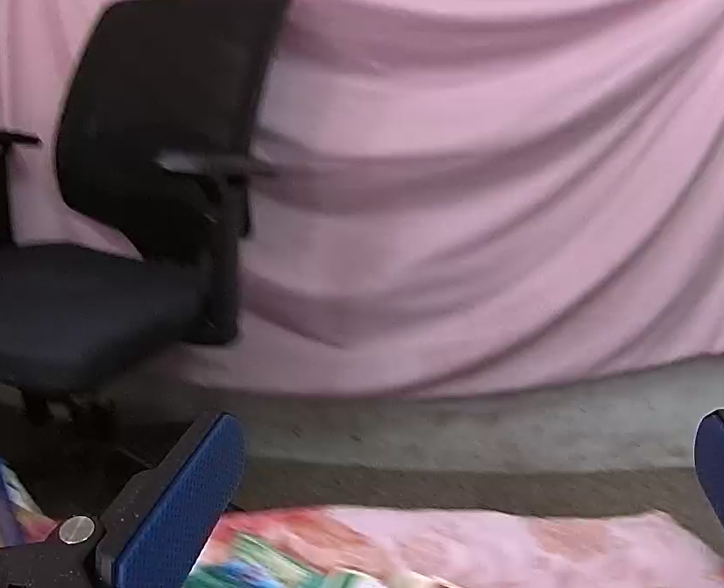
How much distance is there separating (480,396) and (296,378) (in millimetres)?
411

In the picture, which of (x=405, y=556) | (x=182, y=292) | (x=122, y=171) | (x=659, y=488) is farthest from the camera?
(x=659, y=488)

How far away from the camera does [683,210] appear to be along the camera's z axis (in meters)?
0.970

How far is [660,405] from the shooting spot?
1.176 m

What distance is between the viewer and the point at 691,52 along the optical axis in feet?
2.967

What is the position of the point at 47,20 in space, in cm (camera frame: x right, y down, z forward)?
(-67.7, -52.8, 86.3)

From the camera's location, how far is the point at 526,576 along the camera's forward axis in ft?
0.995

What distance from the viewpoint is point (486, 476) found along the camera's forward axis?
121.9 centimetres

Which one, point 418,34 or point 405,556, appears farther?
point 418,34

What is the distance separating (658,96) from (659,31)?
5.71 inches

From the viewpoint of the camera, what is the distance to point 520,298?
40.81 inches

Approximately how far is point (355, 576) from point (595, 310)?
35.69 inches

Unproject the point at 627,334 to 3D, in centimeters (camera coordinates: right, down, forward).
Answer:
(55.8, 9.2, 104.3)

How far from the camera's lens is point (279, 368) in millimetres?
1081

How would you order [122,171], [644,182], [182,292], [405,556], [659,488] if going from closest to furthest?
[405,556] → [182,292] → [122,171] → [644,182] → [659,488]

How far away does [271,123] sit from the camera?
3.158ft

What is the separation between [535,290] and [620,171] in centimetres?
30.5

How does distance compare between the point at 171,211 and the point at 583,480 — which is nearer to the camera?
the point at 171,211

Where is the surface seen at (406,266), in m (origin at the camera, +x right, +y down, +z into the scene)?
(0.084, -0.052, 1.028)

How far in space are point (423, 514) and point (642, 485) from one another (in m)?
1.071

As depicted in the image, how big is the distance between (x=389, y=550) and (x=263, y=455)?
0.962 meters

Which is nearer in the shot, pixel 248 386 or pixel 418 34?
pixel 418 34

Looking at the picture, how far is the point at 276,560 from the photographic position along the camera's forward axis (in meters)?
0.295
